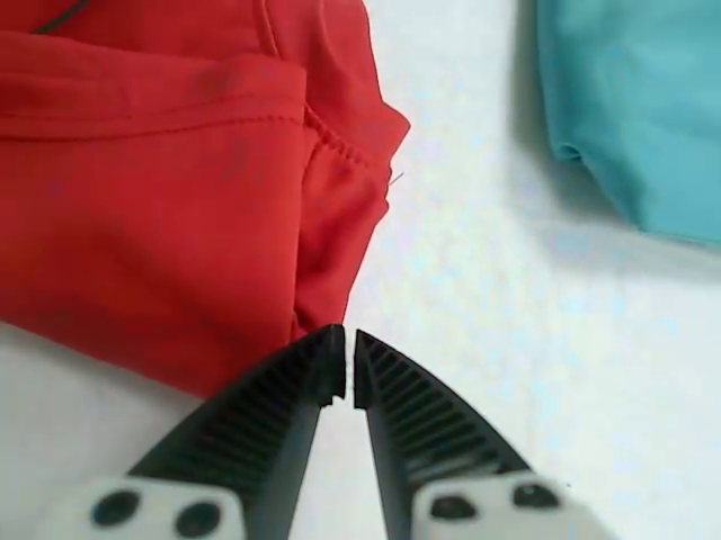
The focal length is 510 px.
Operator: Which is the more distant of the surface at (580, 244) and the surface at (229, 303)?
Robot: the surface at (580, 244)
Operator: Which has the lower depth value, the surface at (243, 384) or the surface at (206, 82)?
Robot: the surface at (243, 384)
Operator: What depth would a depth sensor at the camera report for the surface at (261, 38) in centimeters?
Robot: 14.3 centimetres
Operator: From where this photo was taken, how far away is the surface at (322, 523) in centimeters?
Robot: 14.2 centimetres
